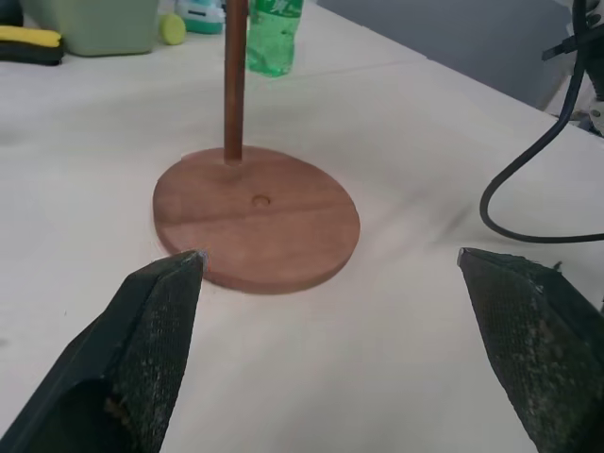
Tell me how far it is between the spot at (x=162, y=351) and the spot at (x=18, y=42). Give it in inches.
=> Just about 16.5 inches.
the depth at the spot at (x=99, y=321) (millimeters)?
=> Estimated at 64 millimeters.
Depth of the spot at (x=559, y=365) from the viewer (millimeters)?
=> That's 64 millimeters.
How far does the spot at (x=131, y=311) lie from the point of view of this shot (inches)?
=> Roughly 2.6 inches.
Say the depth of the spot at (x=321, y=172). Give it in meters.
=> Looks like 0.300 meters.
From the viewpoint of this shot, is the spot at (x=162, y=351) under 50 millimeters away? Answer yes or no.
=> no
